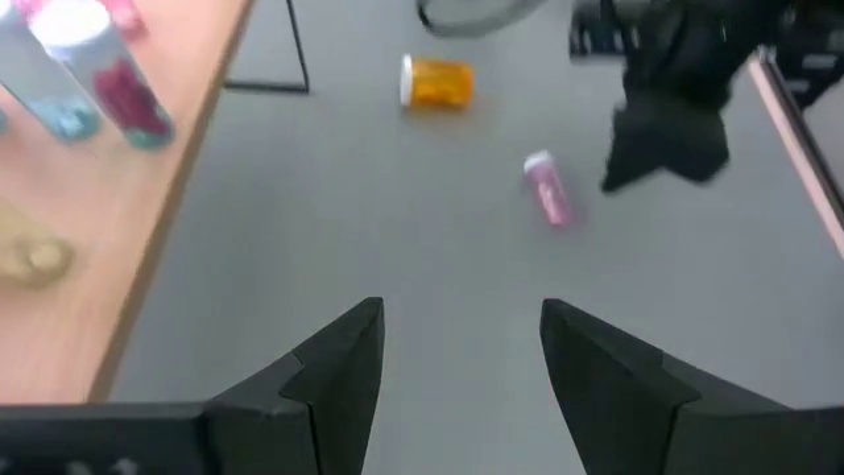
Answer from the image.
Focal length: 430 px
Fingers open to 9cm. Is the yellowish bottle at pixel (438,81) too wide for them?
No.
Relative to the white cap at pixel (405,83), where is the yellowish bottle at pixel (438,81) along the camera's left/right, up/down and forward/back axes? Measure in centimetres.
Right: 3.2cm / up: 0.1cm / back: 0.3cm.
